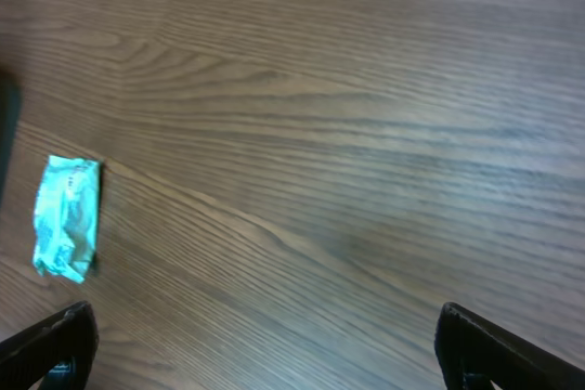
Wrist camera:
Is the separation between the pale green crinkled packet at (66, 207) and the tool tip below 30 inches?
yes
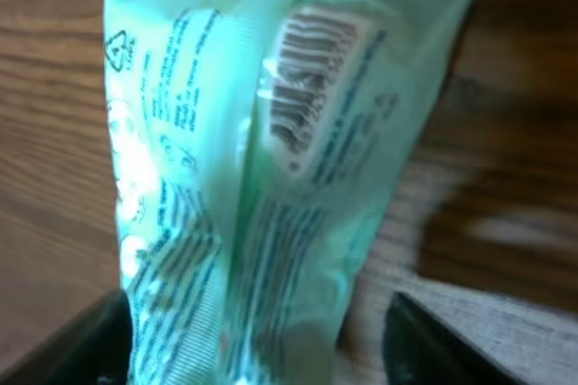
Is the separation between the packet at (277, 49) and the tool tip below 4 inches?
yes
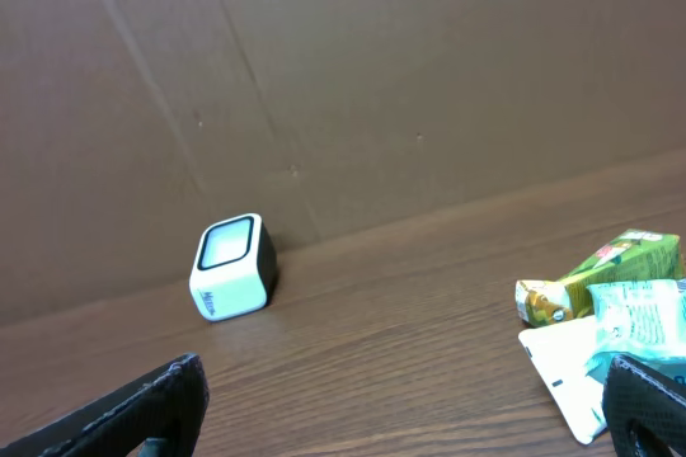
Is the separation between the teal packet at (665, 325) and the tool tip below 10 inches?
yes
